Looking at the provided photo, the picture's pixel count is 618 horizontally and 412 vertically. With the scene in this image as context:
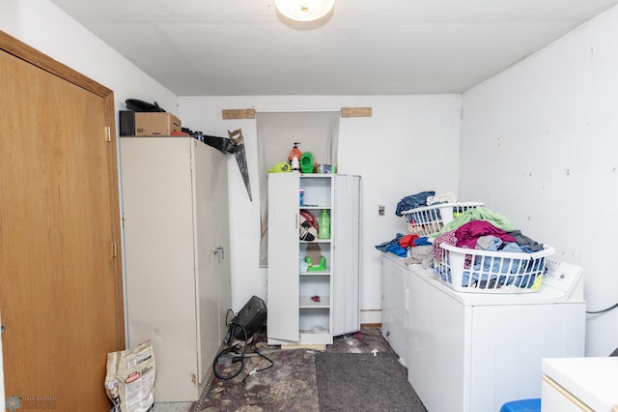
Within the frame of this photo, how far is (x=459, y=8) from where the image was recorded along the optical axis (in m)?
1.43

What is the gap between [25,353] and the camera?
1.20 metres

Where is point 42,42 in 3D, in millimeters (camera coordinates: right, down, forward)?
(-1331, -819, 1343)

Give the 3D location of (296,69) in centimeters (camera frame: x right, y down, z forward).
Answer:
(-10, -110, 217)

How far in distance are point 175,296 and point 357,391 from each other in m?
1.50

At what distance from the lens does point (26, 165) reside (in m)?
1.23

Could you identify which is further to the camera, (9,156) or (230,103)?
(230,103)

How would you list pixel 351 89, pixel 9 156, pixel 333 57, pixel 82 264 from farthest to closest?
pixel 351 89, pixel 333 57, pixel 82 264, pixel 9 156

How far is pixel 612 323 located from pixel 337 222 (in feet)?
5.95

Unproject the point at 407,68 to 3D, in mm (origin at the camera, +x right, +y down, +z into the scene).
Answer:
(800, -1112, 2168)

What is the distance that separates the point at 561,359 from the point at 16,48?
2472mm

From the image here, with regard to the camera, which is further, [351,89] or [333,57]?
[351,89]

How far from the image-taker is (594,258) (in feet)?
5.01

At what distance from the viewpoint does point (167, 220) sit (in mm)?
1854

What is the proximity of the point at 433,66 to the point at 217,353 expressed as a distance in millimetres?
2977

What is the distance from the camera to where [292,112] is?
281 centimetres

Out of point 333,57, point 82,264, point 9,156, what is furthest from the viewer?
point 333,57

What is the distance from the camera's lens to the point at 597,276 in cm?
151

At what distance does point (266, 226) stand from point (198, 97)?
1540mm

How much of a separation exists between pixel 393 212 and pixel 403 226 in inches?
7.4

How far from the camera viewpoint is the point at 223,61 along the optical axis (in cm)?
202

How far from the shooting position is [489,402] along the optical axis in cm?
134

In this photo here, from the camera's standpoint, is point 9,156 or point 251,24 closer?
point 9,156
